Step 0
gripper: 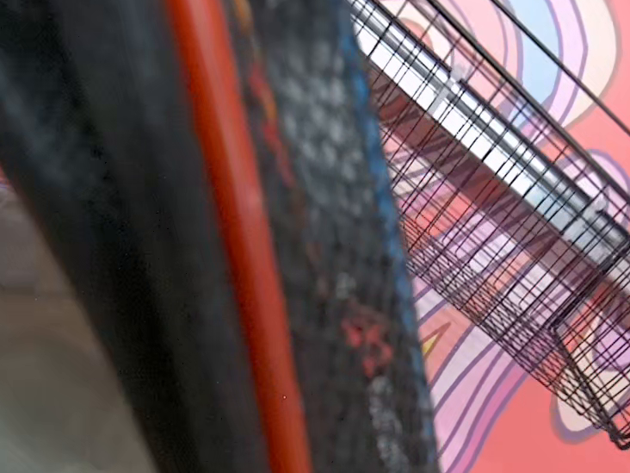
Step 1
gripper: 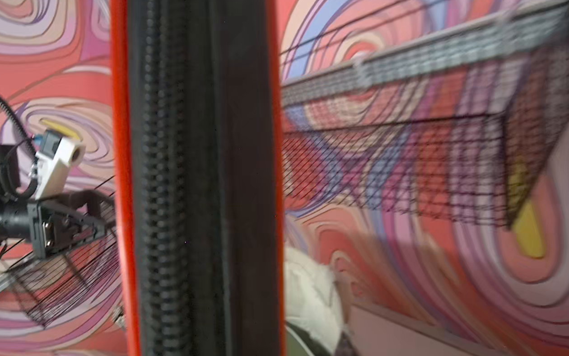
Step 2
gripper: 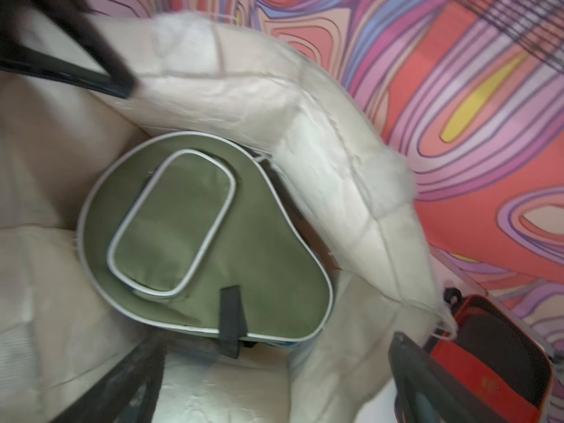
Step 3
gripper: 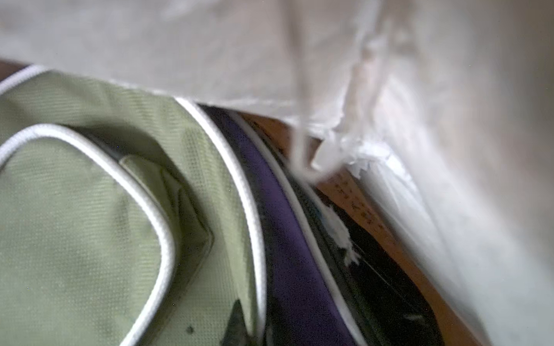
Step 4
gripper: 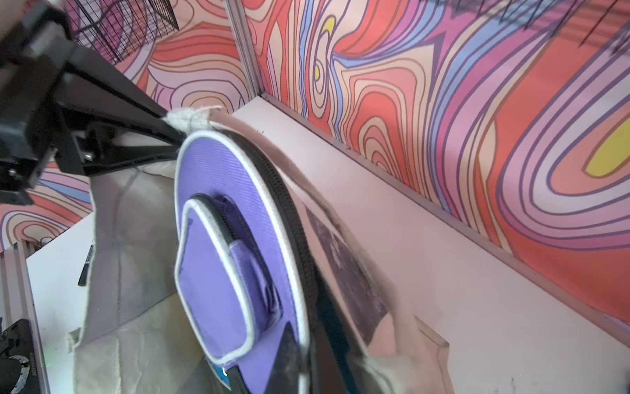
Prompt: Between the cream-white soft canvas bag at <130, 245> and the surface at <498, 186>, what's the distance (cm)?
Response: 52.7

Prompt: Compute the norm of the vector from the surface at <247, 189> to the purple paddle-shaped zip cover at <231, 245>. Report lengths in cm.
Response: 3.6

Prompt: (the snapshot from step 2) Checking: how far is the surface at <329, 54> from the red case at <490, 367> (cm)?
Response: 59.2

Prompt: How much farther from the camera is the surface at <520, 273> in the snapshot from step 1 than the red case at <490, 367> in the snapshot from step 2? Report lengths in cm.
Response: 8.2

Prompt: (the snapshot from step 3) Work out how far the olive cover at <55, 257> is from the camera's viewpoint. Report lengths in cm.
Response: 9.8

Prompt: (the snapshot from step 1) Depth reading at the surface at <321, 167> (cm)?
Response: 63.7

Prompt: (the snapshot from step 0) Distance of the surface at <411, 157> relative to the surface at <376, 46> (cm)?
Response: 8.2

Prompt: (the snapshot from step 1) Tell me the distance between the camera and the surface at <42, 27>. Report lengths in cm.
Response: 64.0

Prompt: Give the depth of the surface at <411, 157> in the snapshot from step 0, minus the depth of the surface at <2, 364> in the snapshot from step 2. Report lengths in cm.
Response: 31.3

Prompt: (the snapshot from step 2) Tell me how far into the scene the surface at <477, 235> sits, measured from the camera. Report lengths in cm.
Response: 47.9

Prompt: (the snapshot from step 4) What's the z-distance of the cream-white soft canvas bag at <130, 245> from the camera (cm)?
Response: 19.7

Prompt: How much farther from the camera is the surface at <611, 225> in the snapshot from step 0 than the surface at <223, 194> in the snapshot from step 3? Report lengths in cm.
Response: 33.7

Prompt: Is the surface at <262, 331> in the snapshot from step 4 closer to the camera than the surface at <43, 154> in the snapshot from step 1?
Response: Yep

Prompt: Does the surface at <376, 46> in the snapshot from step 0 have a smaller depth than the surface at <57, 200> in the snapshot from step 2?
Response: Nope

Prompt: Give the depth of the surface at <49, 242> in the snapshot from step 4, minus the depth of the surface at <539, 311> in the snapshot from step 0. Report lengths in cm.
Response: 7.7

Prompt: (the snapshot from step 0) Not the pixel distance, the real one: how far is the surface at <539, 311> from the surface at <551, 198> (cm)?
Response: 9.6

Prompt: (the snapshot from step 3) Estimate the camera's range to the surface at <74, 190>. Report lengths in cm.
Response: 10.0

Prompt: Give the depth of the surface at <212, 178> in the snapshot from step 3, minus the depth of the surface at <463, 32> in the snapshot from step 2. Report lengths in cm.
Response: -22.3

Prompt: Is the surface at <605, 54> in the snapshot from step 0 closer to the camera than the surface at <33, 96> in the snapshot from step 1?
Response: Yep

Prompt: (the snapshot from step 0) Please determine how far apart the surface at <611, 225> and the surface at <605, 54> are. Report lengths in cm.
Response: 11.7

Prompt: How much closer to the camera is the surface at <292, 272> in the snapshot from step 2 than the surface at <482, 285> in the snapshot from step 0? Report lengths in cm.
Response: 19.1

